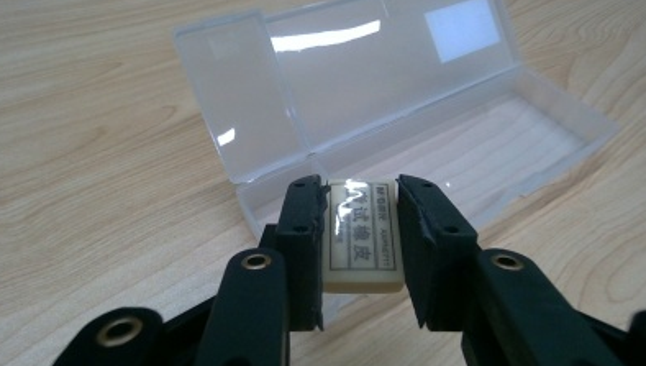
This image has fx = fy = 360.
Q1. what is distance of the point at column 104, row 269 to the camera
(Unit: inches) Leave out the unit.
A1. 6.3

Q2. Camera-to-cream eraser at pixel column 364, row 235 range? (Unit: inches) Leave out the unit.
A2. 3.9

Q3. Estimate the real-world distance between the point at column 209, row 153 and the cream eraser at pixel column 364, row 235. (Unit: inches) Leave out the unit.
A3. 5.3

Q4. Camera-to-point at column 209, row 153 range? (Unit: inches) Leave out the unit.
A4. 8.1

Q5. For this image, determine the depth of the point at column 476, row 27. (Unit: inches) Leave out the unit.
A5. 9.1

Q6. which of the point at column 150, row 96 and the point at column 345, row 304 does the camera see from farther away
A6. point at column 150, row 96

